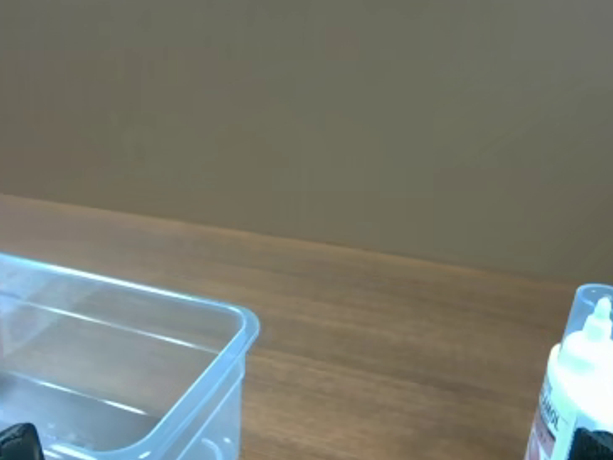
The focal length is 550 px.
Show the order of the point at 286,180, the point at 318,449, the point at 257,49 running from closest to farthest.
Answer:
the point at 318,449
the point at 257,49
the point at 286,180

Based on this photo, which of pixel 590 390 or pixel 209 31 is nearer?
pixel 590 390

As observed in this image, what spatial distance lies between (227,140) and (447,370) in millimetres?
378

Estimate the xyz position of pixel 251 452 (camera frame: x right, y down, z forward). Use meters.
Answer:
(-0.035, 0.143, 0.344)

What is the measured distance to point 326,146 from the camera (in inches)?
24.52

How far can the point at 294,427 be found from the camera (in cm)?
36.7

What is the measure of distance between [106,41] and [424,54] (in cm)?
37.6

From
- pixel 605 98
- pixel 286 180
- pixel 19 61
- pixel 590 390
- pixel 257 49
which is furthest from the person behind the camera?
pixel 19 61

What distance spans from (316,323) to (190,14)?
1.225 ft

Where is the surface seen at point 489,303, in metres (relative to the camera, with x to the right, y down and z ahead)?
(0.185, 0.074, 0.541)

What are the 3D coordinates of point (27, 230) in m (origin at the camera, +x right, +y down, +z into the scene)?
(-0.340, 0.001, 0.673)

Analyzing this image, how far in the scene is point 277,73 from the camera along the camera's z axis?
610mm

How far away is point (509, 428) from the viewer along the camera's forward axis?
1.218 feet

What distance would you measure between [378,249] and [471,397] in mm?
268

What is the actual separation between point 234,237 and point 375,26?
0.293 m

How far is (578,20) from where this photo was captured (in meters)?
0.501

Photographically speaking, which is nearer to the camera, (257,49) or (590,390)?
(590,390)

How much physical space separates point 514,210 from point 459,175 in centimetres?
7.1

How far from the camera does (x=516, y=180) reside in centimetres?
57.0

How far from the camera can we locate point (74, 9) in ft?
2.168

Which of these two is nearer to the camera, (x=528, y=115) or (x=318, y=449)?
(x=318, y=449)

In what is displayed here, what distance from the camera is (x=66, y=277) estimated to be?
0.349 m

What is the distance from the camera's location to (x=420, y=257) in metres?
0.635
